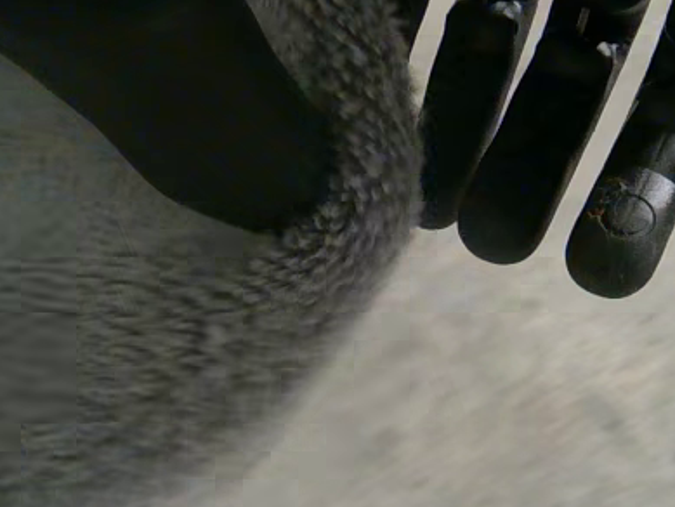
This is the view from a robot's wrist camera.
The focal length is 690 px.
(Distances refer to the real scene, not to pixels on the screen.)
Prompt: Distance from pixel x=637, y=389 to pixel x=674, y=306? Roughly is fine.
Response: Straight line: 87 millimetres.

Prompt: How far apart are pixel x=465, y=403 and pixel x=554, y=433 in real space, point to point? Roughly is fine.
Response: It's about 79 millimetres.

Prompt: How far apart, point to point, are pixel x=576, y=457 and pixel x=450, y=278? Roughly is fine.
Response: ~189 millimetres

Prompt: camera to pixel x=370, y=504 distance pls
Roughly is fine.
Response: Pixel x=370, y=504 sits about 551 millimetres away.

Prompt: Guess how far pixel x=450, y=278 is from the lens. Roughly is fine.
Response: Depth: 615 millimetres.

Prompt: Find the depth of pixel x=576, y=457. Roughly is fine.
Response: Roughly 555 millimetres.

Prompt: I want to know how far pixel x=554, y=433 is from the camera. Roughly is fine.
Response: It's about 563 millimetres away.

